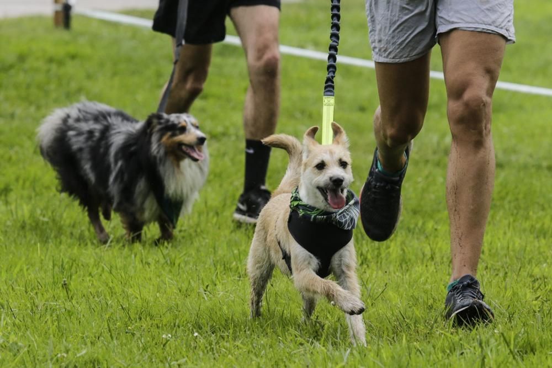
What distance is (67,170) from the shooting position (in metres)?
13.5

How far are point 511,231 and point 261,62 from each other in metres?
2.11

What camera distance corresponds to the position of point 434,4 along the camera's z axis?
7.77m

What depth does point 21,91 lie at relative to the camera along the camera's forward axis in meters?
21.2

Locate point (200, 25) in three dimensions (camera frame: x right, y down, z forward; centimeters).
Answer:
(-55, -115, 1210)

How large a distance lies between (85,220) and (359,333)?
6.80 meters

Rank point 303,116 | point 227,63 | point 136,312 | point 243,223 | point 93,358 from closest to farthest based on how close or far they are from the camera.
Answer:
point 93,358
point 136,312
point 243,223
point 303,116
point 227,63

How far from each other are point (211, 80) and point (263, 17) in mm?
12009

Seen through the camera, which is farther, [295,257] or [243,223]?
[243,223]

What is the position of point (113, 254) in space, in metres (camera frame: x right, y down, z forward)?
(-1.02, 0.44, 10.52)

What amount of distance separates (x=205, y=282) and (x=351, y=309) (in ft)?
8.35

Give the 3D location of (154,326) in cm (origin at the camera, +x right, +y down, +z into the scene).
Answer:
(-55, 65, 763)

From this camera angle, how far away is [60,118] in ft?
45.3

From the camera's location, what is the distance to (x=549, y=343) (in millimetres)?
6523

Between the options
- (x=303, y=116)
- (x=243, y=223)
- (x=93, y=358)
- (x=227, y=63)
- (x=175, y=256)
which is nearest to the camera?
(x=93, y=358)

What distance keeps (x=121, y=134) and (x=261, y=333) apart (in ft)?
18.9

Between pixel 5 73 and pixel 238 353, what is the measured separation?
15.9 metres

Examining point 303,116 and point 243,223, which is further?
point 303,116

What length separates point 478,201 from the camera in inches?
296

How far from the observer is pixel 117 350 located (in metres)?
6.86

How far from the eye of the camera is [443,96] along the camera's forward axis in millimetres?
24141

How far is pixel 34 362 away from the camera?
6.57 meters

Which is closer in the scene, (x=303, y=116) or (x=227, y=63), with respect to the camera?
(x=303, y=116)
